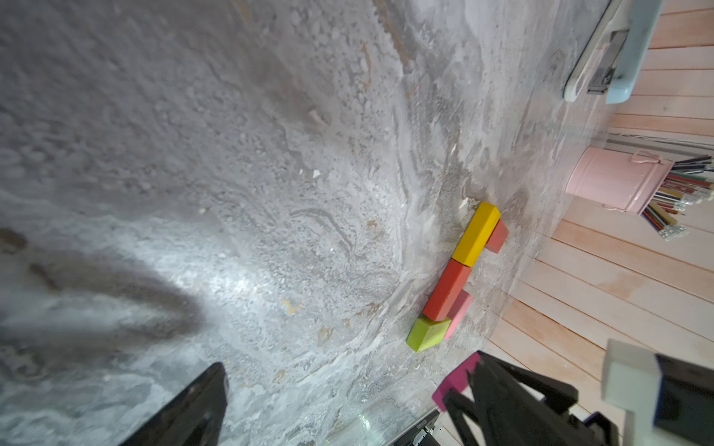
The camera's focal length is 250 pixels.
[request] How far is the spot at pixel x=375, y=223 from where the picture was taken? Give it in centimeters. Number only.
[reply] 14.9
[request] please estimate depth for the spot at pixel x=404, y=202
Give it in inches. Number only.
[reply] 6.2
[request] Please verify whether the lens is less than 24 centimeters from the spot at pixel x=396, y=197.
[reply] Yes.
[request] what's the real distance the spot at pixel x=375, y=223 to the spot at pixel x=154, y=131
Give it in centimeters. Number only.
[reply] 10.8
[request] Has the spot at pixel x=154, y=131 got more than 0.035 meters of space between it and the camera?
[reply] Yes.
